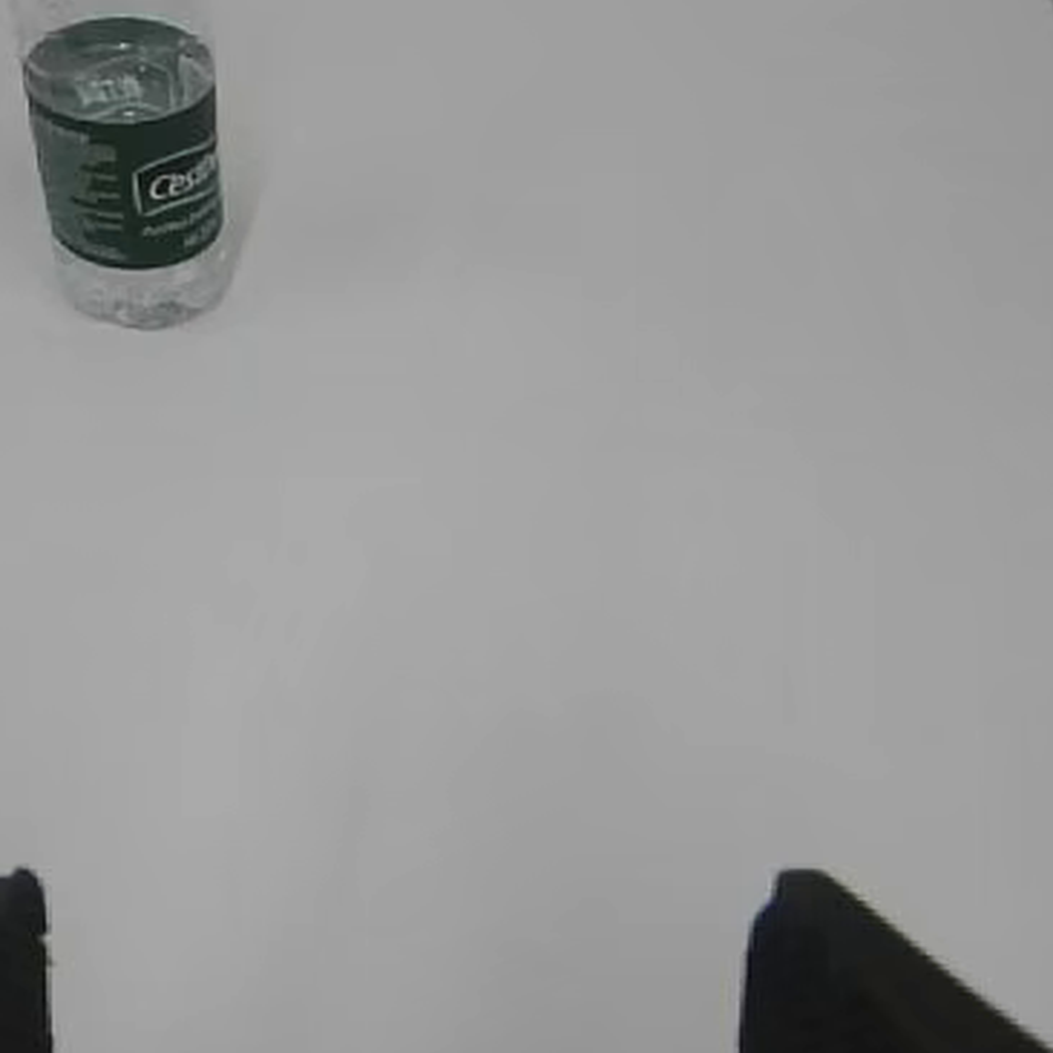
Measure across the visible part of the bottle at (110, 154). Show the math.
Physical span ~ 5.9 cm
Endpoints: (35, 165), (221, 140)
Span in pixels = sqrt((221 - 35)**2 + (165 - 140)**2) = 188 px
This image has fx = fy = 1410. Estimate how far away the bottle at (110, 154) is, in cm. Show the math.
Depth = focal length * physical span / span in pixels = 1410 * 5.9 / 188 = 44.2 cm
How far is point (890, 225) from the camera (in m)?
0.547
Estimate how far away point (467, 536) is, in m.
0.441
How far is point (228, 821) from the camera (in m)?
0.374
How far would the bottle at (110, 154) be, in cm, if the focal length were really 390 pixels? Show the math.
Depth = focal length * physical span / span in pixels = 390 * 5.9 / 188 = 12.2 cm
